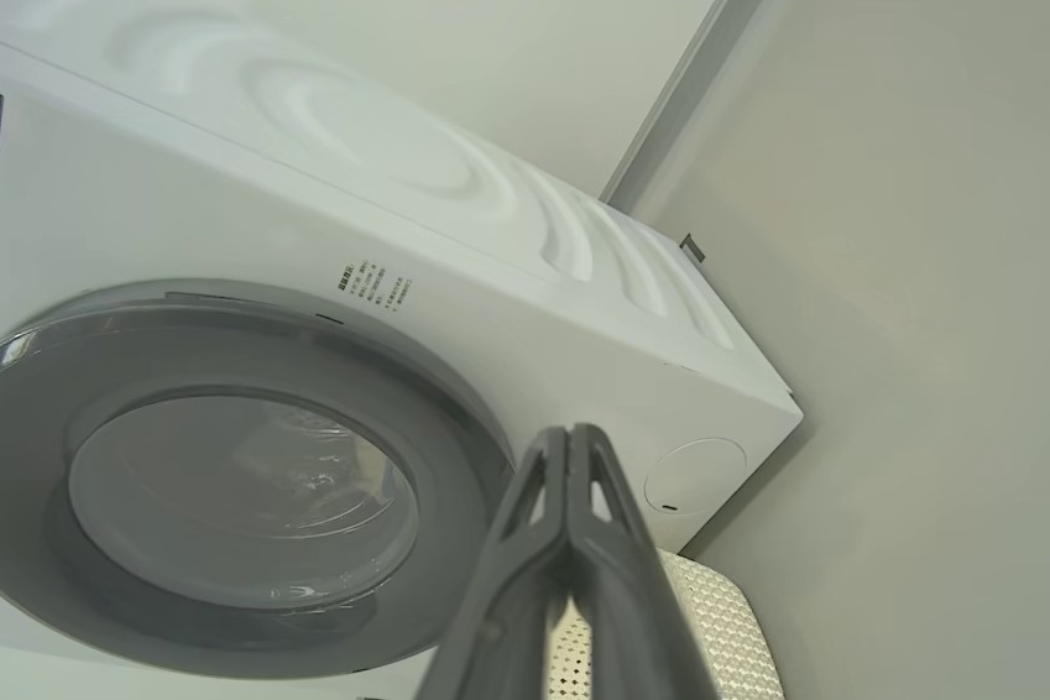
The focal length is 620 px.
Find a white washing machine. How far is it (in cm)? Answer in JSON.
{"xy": [205, 313], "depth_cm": 39.4}
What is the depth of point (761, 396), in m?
0.570
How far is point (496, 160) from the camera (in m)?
0.671
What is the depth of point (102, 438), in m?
0.482
